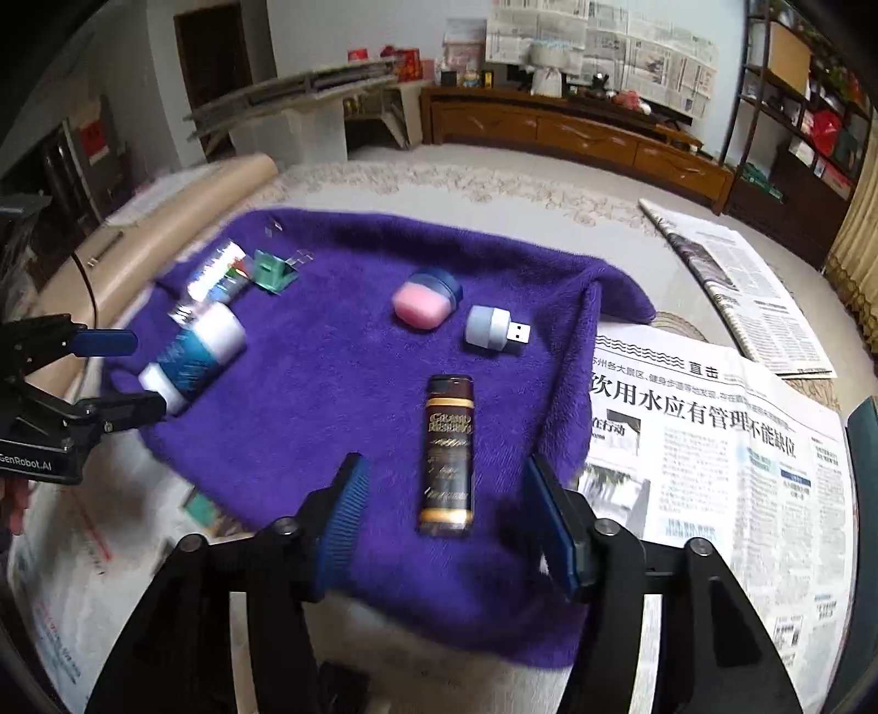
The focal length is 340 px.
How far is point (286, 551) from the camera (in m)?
0.066
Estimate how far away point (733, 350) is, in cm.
18.6
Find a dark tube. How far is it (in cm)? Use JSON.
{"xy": [449, 456], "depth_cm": 14.8}
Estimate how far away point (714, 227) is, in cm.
32.6
